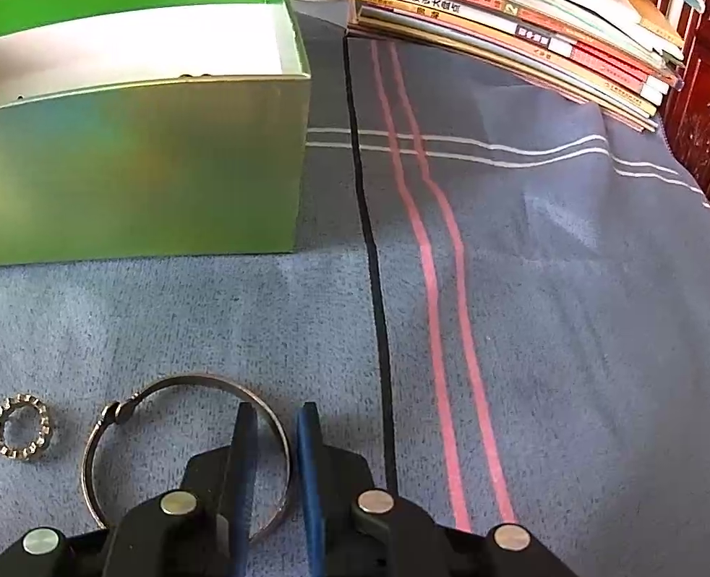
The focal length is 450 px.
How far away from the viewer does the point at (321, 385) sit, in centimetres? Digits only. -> 14
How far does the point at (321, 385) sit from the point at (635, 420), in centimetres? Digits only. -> 13
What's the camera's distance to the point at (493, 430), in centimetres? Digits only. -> 14
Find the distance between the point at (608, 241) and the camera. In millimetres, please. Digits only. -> 216
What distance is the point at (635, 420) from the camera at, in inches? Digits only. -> 6
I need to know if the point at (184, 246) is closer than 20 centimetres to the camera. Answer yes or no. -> yes
